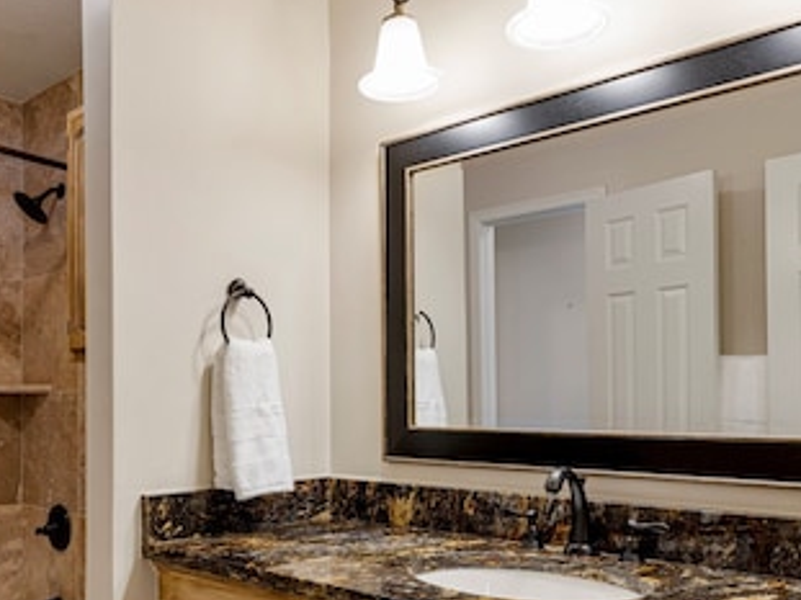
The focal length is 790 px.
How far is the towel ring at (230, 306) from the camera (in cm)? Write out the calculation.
Opposite edges: (229, 281), (228, 343)
True span: about 14.8 cm
Apparent span = sqrt((229 - 228)^2 + (343 - 281)^2) = 62 px
Distance = focal length * true span / apparent span = 790 * 14.8 / 62 = 188.6 cm
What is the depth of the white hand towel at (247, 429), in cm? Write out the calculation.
Opposite edges: (246, 338), (254, 498)
True span: about 37.0 cm
Apparent span = sqrt((254 - 246)^2 + (498 - 338)^2) = 160 px
Distance = focal length * true span / apparent span = 790 * 37.0 / 160 = 182.7 cm
